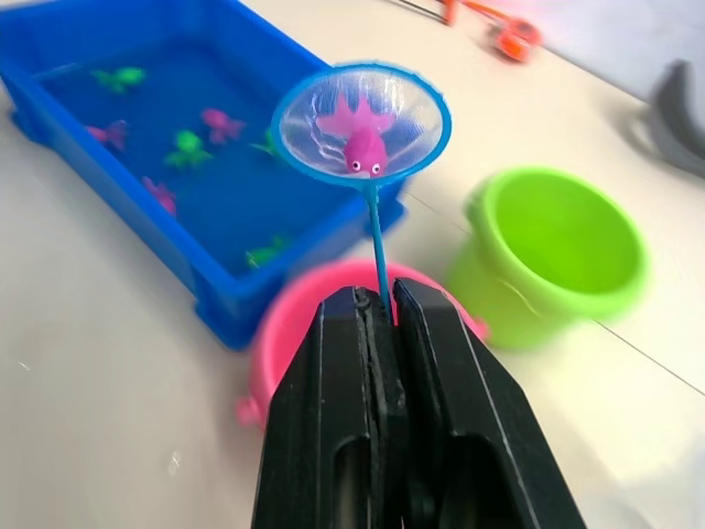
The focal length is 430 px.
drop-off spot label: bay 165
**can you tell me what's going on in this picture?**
a black gripper is holding a small blue net with a pink toy fish in it, above a table with a blue bin of more toy fish and pink and green buckets.

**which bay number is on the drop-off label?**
the drop-off label says bay 165.

**how far the spot at x=664, y=353 from the pink fish at x=361, y=146
In mm, please. No need to be exact. Reply in plain English.**
Looks like 330 mm.

**How much extra distance from the camera does the spot at x=664, y=353 have compared with the spot at x=375, y=79 (mm)? No need to be exact. Reply in plain English.**
Roughly 167 mm farther from the camera.

**i need the depth for the spot at x=405, y=105
In mm, please. No need to be exact. Reply in plain English.**
It's about 179 mm away.

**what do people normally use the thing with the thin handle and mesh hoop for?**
scooping up fish

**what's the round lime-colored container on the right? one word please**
bucket

**Of the two, the pink fish at x=361, y=146 and the spot at x=264, y=337, which one is farther back? Reply in plain English.**
Farther: the spot at x=264, y=337

